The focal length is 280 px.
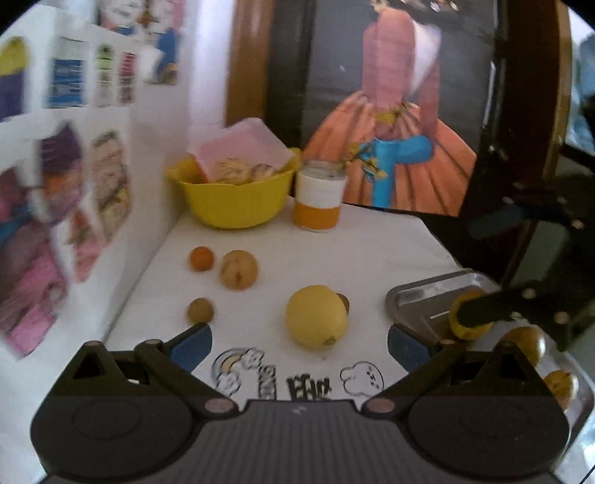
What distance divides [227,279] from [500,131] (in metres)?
0.988

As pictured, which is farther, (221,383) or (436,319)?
(436,319)

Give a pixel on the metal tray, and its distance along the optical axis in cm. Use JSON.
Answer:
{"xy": [420, 298], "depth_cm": 32.8}

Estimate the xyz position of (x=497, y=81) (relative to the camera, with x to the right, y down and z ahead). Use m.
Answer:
(0.661, -0.593, 0.595)

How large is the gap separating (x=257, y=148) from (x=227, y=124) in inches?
4.65

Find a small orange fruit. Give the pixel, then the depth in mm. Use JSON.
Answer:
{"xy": [202, 259], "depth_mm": 326}

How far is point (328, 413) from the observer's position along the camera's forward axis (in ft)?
0.178

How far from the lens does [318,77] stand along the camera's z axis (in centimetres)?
60.9

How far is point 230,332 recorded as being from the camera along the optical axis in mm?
257

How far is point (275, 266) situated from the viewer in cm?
35.9

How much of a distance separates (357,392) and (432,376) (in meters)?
0.163

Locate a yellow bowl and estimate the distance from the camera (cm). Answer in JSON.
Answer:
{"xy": [234, 201], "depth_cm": 36.5}

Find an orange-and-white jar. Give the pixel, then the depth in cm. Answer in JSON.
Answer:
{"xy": [322, 197], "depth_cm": 41.9}

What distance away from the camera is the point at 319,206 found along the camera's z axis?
0.427m

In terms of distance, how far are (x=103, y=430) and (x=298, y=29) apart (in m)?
0.805

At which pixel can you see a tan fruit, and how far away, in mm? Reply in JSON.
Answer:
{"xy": [238, 269], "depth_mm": 300}

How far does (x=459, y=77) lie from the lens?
602 millimetres

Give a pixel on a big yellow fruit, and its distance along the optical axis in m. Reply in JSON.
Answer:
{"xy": [317, 317], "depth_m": 0.229}

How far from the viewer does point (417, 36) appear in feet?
1.758

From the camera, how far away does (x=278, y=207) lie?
43.0 centimetres

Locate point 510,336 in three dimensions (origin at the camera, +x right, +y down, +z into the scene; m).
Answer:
(0.221, 0.081, 0.219)

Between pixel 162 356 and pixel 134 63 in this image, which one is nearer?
pixel 162 356

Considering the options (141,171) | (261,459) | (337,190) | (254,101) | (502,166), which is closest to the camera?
(261,459)
